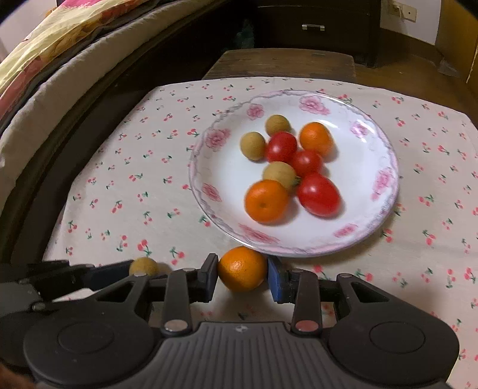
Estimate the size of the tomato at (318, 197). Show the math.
True span ~ 3.0 cm
Edge pixels: (311, 213), (328, 179)
Apparent span = sqrt((328 - 311)**2 + (213 - 179)**2) = 38 px
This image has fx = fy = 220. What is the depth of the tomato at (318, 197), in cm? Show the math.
Depth = focal length * true span / apparent span = 220 * 3.0 / 38 = 17.4 cm
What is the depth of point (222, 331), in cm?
5.5
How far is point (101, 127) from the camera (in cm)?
30.2
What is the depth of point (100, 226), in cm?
22.6
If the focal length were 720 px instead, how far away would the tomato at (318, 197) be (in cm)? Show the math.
Depth = focal length * true span / apparent span = 720 * 3.0 / 38 = 56.8 cm
